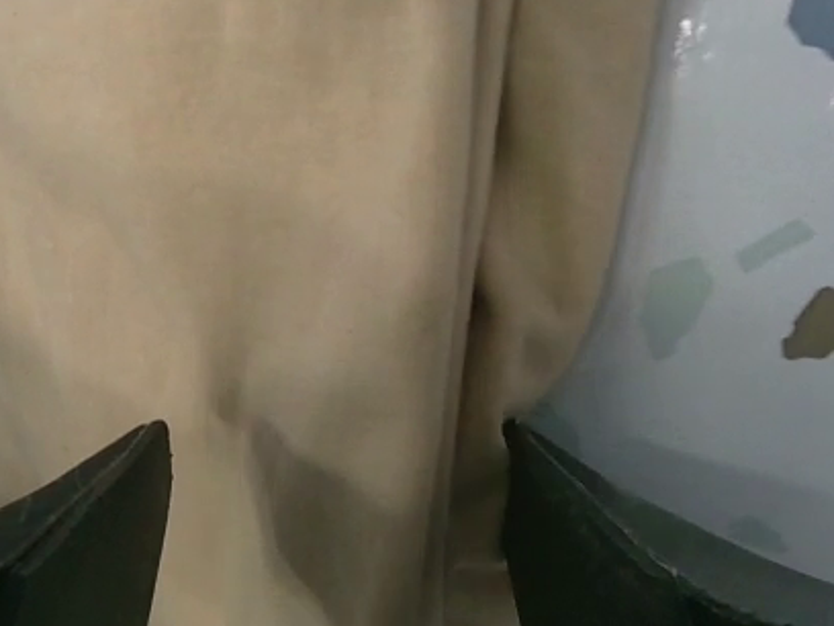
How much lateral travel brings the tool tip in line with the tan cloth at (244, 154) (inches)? My estimate is 0.6 in to the left.
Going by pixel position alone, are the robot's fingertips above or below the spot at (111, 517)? In the frame, the robot's fingertips are above the spot at (111, 517).
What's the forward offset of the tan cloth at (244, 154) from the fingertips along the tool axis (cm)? Looks like 3.3 cm.
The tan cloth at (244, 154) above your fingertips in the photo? Yes.
